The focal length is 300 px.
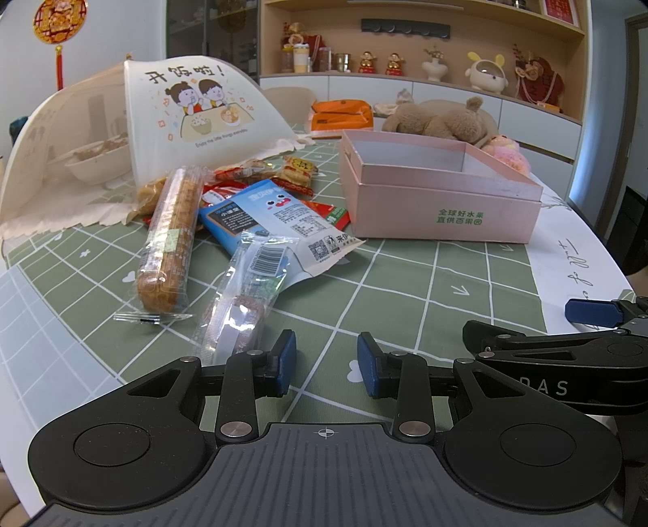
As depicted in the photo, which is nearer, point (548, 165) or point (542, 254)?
point (542, 254)

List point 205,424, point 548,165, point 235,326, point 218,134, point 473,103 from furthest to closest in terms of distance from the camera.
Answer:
point 548,165 > point 473,103 > point 218,134 > point 235,326 > point 205,424

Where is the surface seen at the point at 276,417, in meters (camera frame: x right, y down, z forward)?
(-0.024, 0.072, 0.133)

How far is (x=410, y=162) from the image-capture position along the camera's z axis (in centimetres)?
41.9

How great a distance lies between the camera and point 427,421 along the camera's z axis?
0.063 m

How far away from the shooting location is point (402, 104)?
593 mm

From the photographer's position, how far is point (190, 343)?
6.63 inches

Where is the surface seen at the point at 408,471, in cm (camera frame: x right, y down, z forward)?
(1.6, 3.9, 4.7)

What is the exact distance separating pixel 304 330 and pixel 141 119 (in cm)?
37.4

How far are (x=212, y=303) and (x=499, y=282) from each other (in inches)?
8.79

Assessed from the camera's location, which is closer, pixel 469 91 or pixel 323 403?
pixel 323 403

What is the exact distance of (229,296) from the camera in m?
0.178

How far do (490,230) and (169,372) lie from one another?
293 mm

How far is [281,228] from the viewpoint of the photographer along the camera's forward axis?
24.1cm

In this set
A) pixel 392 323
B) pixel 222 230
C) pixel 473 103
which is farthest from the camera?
pixel 473 103

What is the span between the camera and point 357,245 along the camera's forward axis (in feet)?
0.781

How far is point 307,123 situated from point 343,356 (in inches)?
25.03

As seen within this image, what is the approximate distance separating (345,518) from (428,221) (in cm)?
25.9

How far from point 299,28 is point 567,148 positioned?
1.582 metres

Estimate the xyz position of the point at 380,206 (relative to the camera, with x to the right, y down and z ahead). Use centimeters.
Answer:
(4.8, -5.4, 25.7)

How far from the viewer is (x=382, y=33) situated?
4.180 feet

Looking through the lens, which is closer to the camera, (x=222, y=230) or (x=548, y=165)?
(x=222, y=230)

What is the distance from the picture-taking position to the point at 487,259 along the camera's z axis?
0.836ft
